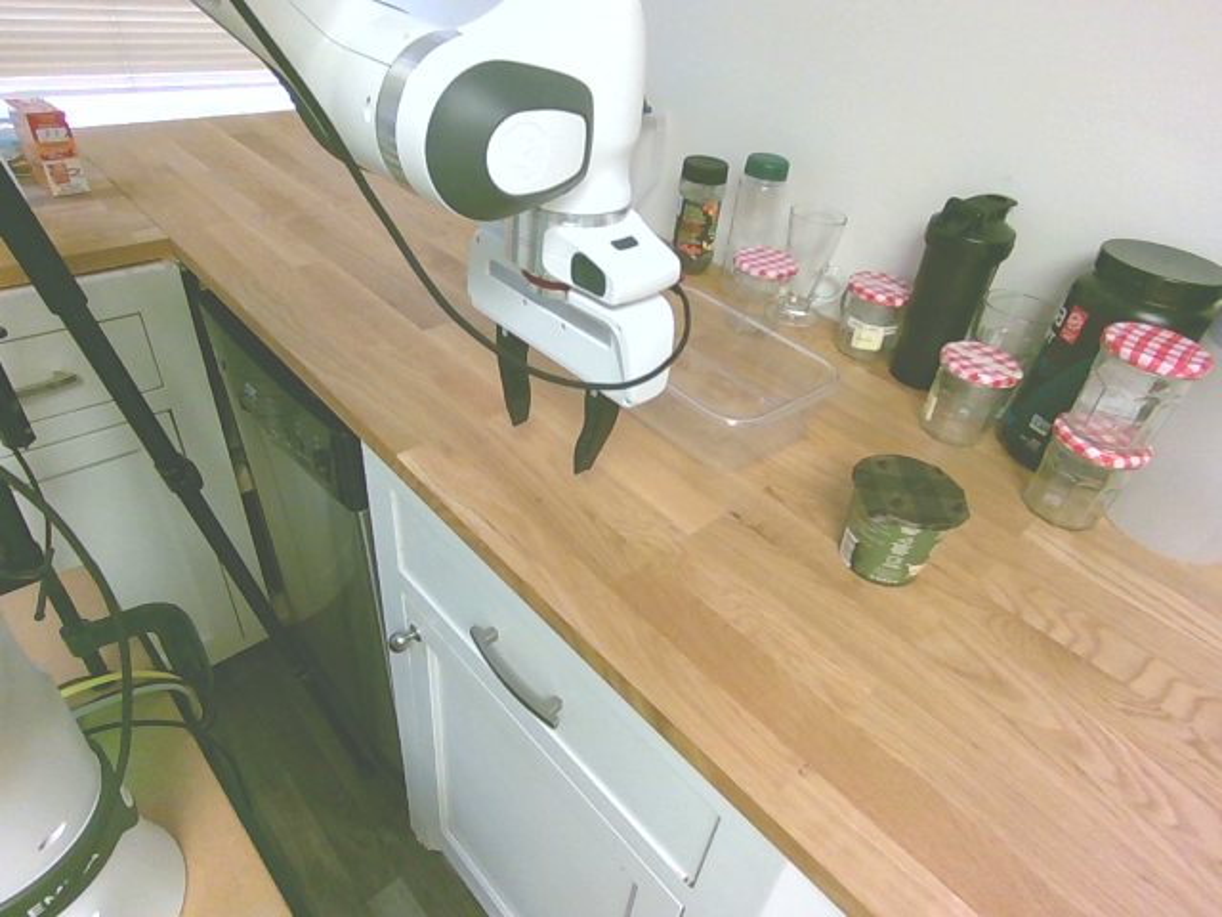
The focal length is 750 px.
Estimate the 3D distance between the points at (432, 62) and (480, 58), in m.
0.027
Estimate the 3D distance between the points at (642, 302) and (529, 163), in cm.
12.9
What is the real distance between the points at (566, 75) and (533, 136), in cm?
4.3
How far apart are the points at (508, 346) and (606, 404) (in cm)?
11.1
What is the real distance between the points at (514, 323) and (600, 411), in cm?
10.2
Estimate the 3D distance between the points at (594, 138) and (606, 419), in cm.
21.8
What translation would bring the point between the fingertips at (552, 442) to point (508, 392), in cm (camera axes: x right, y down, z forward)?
-3.8, -4.3, 0.1
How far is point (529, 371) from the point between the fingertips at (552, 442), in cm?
6.4
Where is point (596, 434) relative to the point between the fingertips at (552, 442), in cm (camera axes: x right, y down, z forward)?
3.9, -0.5, -5.6
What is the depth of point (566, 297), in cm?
54.1
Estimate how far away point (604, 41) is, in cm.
43.3
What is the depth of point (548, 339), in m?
0.573
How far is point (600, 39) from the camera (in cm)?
43.1
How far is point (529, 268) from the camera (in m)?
0.520
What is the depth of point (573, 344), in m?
0.554
